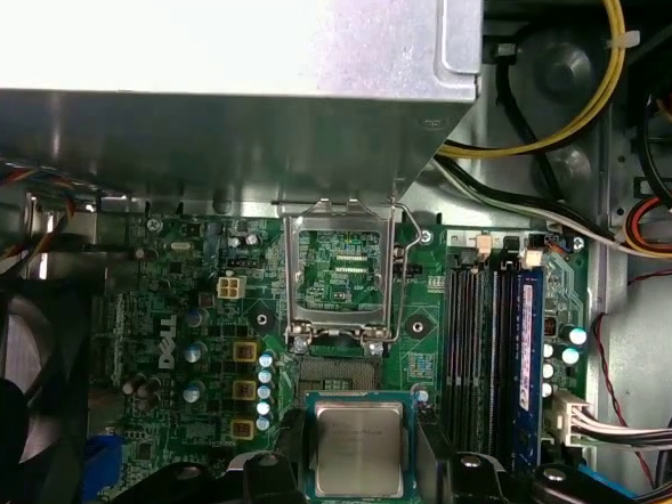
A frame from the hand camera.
The range from the camera to the black fan at (3, 416) is 13.1 cm.
The big grey metal box at (199, 62) is at a depth of 8.0 cm.
Relative to the camera, the surface at (569, 179) sits at a depth of 22.8 cm.
From the viewpoint of this photo, the cpu at (359, 447) is 15.2 cm away.
In camera coordinates, the surface at (179, 195) has a depth of 21.6 cm.
